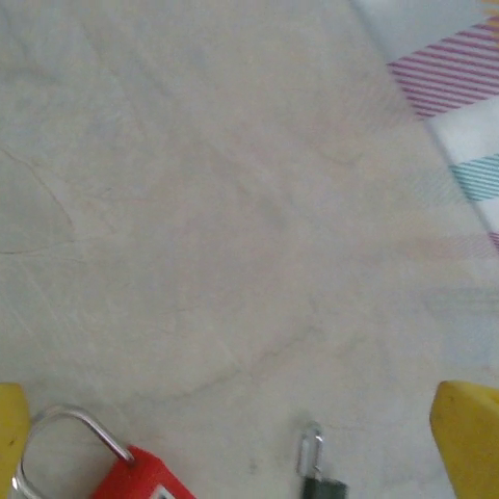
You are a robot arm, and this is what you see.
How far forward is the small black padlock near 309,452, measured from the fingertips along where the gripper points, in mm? Close to 96 mm.
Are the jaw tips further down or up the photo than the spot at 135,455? In the photo, the jaw tips appear further up.
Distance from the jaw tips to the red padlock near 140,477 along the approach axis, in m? 0.026 m forward.
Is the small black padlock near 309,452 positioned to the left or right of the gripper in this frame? My answer: right.
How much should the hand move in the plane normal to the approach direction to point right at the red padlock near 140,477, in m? You'd move 0.031 m left and 0.064 m down.
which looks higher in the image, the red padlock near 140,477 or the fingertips The fingertips are higher in the image.
